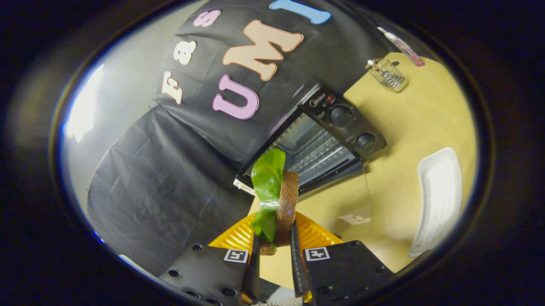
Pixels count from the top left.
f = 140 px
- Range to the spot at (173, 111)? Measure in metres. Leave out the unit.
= 0.921
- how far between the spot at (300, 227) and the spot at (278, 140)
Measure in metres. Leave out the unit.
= 0.211
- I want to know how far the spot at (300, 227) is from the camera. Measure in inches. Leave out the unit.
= 4.0
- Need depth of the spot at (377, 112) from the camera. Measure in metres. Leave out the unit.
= 0.323
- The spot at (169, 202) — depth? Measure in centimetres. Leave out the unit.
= 75.0
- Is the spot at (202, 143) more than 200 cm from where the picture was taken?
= No.
